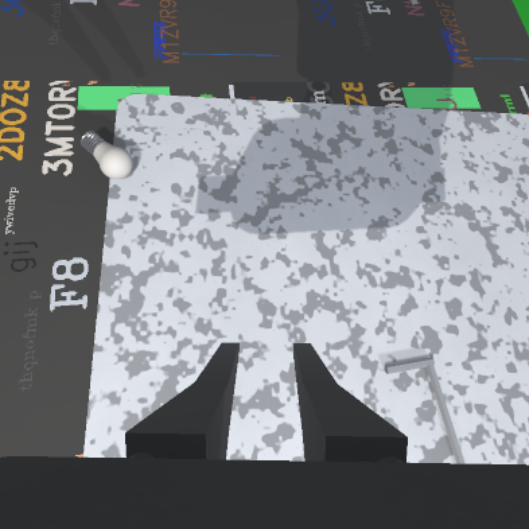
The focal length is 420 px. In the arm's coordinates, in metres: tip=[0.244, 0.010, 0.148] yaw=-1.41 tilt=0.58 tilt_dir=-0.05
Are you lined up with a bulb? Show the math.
Bulb: at (108, 156)
Spot straight below the gripper: (241, 379)
Offset right in the picture: about -0.084 m
Offset up in the picture: about 0.121 m
Picture right, in the arm's axes = (cos(yaw), sin(yaw)) = (cos(-1.41), sin(-1.41)) = (0.160, -0.987)
Picture up, in the arm's axes = (-sin(yaw), cos(yaw)) = (0.987, 0.160)
Move = offset right * picture right + offset up * picture up = -0.084 * (0.160, -0.987) + 0.121 * (0.987, 0.160) = (0.106, 0.102) m
Target = tip + move = (0.244, 0.010) + (0.106, 0.102) = (0.350, 0.112) m
Distance to move = sqrt(0.106^2 + 0.102^2) = 0.147 m
Lined up (within 0.02 m)? 0.147 >= 0.02, so no
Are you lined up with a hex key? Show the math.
Hex key: at (438, 395)
Spot straight below the gripper: (241, 379)
Offset right in the picture: about 0.110 m
Offset up in the picture: about -0.006 m
Picture right, in the arm's axes = (cos(yaw), sin(yaw)) = (cos(-1.41), sin(-1.41)) = (0.160, -0.987)
Picture up, in the arm's axes = (-sin(yaw), cos(yaw)) = (0.987, 0.160)
Move = offset right * picture right + offset up * picture up = 0.110 * (0.160, -0.987) + (-0.006) * (0.987, 0.160) = (0.012, -0.110) m
Target = tip + move = (0.244, 0.010) + (0.012, -0.110) = (0.256, -0.100) m
Distance to move = sqrt(0.012^2 + (-0.110)^2) = 0.111 m
Lined up (within 0.02 m)? 0.111 >= 0.02, so no
